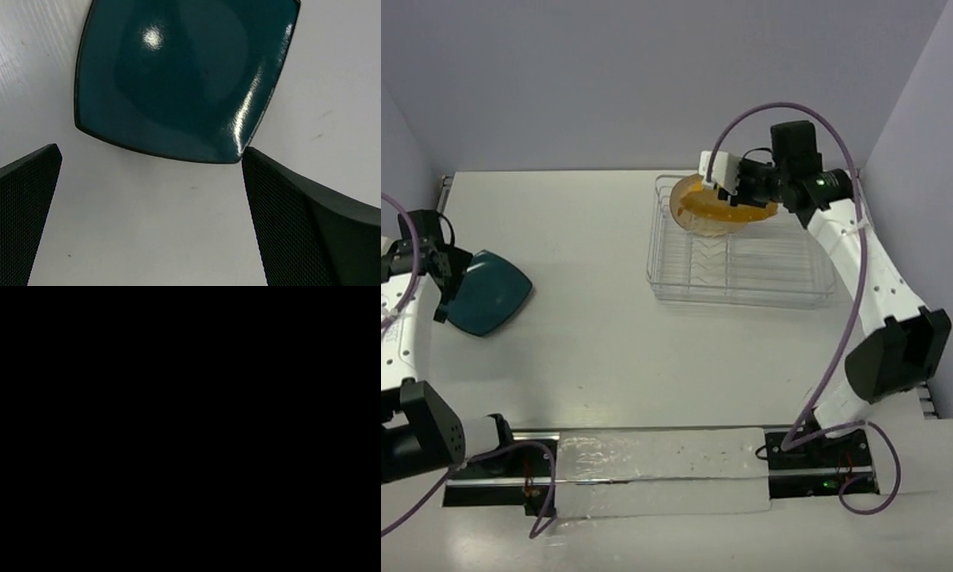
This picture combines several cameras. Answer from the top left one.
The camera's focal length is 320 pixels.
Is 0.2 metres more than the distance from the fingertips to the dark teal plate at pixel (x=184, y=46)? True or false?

True.

